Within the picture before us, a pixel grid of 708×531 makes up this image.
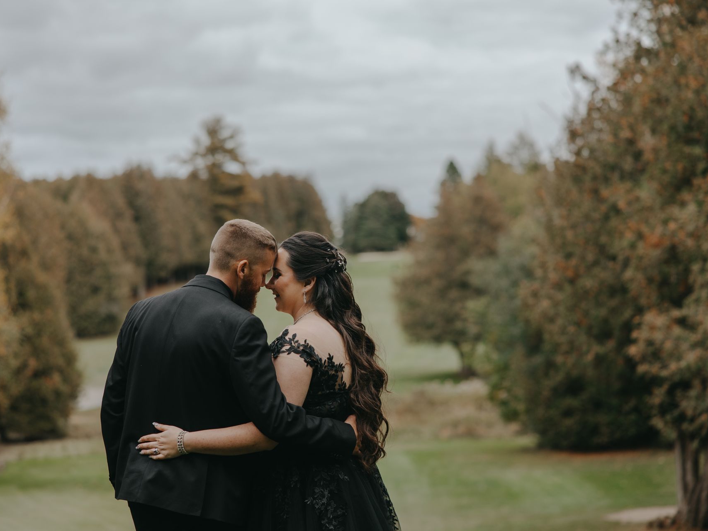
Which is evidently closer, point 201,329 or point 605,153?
point 201,329

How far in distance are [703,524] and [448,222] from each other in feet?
99.7

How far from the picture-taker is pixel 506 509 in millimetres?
16622

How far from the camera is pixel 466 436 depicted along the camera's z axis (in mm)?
30043

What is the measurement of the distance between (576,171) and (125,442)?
490 inches

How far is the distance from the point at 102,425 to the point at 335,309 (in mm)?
1356

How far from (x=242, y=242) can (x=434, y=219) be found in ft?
127

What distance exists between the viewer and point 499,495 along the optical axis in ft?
59.0

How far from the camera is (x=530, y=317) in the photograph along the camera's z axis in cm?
1832

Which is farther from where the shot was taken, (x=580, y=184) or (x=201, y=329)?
(x=580, y=184)

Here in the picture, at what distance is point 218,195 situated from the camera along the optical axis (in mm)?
71698

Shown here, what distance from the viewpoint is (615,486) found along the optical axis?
18.1 metres

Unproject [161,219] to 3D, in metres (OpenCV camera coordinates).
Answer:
(-16.37, -3.91, 66.70)

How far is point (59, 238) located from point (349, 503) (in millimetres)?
47557

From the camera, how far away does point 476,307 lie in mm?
34683

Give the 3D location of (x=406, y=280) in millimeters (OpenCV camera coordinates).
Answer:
(2877, 827, 42716)

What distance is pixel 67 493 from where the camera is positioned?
1897 cm

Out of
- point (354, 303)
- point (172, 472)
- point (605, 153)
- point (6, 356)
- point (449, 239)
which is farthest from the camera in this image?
point (449, 239)

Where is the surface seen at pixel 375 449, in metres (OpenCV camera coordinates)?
(0.12, 0.98, 4.17)

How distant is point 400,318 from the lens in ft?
141

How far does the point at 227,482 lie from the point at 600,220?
11.3 metres

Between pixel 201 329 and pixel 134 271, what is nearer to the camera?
pixel 201 329

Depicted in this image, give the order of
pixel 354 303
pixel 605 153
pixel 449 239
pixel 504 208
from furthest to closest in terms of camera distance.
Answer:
pixel 504 208, pixel 449 239, pixel 605 153, pixel 354 303
